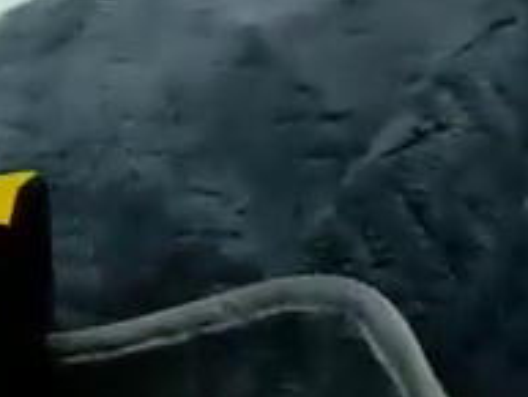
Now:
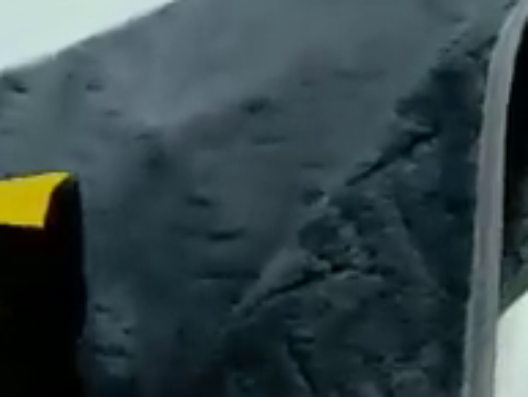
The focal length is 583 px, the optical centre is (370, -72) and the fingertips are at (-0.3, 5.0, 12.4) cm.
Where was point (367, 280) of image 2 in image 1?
[469, 138]
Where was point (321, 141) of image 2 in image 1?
[414, 31]
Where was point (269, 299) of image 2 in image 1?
[382, 161]
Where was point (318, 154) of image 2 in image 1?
[413, 42]
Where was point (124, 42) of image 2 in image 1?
out of view
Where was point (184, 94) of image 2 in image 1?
out of view
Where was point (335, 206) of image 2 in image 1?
[433, 81]
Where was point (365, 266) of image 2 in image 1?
[466, 126]
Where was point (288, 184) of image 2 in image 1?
[388, 69]
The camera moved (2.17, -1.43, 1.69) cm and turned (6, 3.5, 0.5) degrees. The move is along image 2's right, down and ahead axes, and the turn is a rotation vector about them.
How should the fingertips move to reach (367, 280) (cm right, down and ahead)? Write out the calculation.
In image 1: (469, 138)
Lens distortion: too large to triangulate
Estimated depth ≈ 13.5 cm
Right of the camera ≈ -0.1 cm
Down from the camera ≈ 9.4 cm
From the fingertips = (right, down, depth) − fingertips = (-0.1, 9.4, 13.5) − (-0.3, 5.0, 12.4) = (0.2, 4.4, 1.1) cm
Is that point where the fingertips would close? no
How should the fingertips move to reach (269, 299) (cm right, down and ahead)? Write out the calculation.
In image 1: (382, 161)
Lens distortion: too large to triangulate
Estimated depth ≈ 13.4 cm
Right of the camera ≈ -2.7 cm
Down from the camera ≈ 10.1 cm
From the fingertips = (right, down, depth) − fingertips = (-2.7, 10.1, 13.4) − (-0.3, 5.0, 12.4) = (-2.4, 5.1, 1.0) cm
Is that point where the fingertips would close? no
